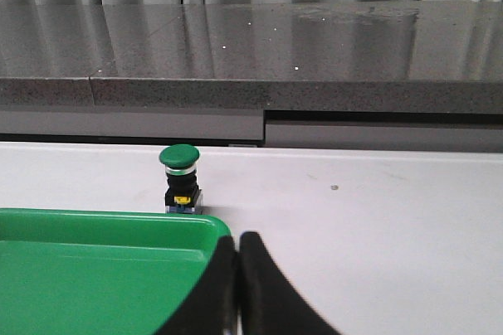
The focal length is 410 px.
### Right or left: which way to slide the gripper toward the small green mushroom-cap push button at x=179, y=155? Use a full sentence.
To bring the tool in line with the small green mushroom-cap push button at x=179, y=155, nudge it left.

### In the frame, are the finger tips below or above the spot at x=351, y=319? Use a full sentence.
The finger tips appear above the spot at x=351, y=319 in the frame.

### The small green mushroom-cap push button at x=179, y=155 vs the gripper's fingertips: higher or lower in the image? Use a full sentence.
In the image, the small green mushroom-cap push button at x=179, y=155 appears higher than the gripper's fingertips.

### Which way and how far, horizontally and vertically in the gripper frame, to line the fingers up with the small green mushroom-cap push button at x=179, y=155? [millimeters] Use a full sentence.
In the end effector's frame, pointing the fingers straight at the small green mushroom-cap push button at x=179, y=155 calls for a shift of 57 millimetres left and 65 millimetres down.

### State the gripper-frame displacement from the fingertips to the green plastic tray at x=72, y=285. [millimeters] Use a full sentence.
Using the gripper's own axes, the move from the fingertips to the green plastic tray is 139 millimetres left, 152 millimetres down and 184 millimetres forward.

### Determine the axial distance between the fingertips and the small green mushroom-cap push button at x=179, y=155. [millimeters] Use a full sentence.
To be level with the small green mushroom-cap push button at x=179, y=155, the gripper must still advance 259 millimetres.

